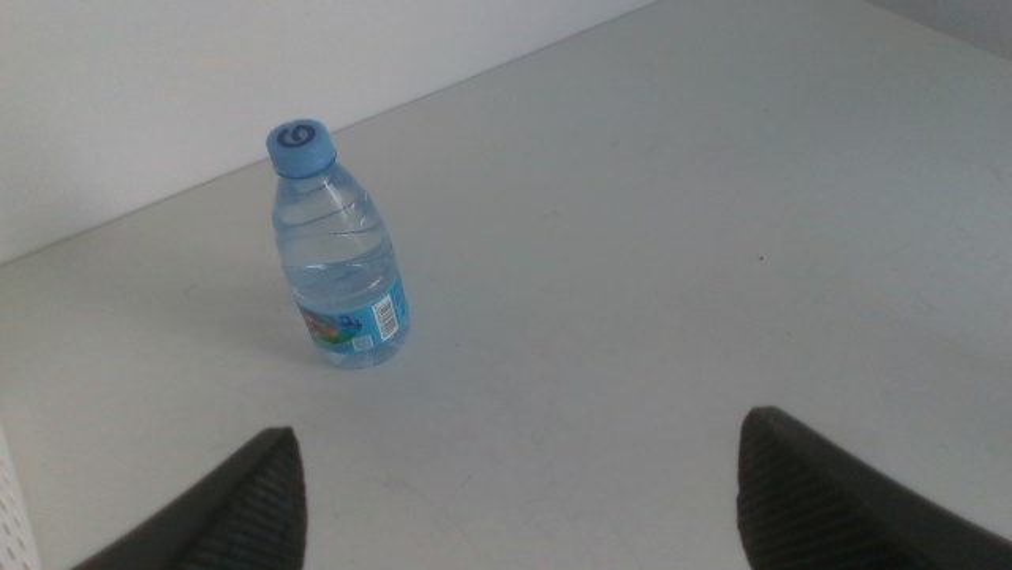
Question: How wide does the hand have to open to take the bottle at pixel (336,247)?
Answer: I'd say 2.4 in.

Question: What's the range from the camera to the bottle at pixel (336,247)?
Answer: About 15.7 in from the camera.

